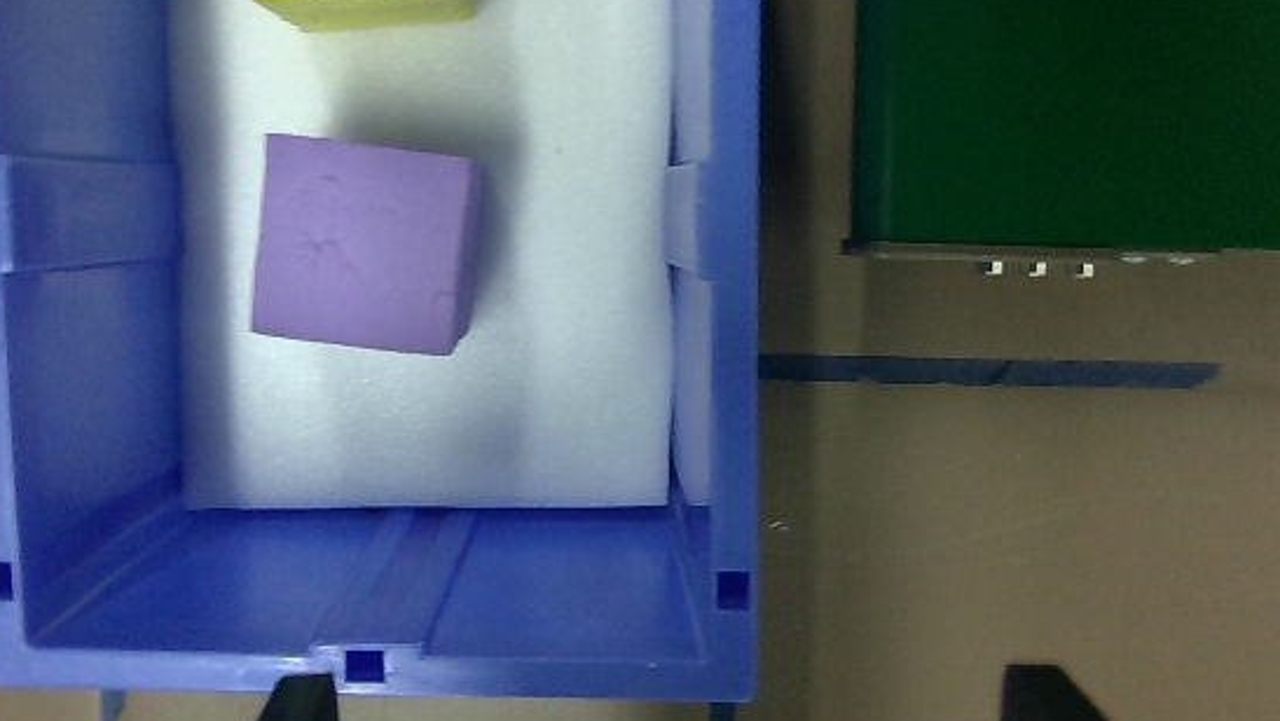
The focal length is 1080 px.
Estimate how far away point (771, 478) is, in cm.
39.8
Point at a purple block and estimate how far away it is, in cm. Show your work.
Location: (366, 263)
Edges: (260, 234), (474, 256)
Size in the image = √((474 - 260)² + (256 - 234)²) = 215 px
Real size ≈ 6.3 cm
Distance from the camera = focal length × real size / size in the image = 1080 × 6.3 / 215 = 31.6 cm
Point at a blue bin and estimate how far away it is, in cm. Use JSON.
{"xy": [111, 586], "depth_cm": 31.7}
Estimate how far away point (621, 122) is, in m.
0.363
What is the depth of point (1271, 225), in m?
0.314
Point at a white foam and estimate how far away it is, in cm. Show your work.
Location: (548, 410)
Edges: (176, 132), (668, 129)
Size in the image = √((668 - 176)² + (132 - 129)²) = 492 px
Real size ≈ 16.3 cm
Distance from the camera = focal length × real size / size in the image = 1080 × 16.3 / 492 = 35.8 cm
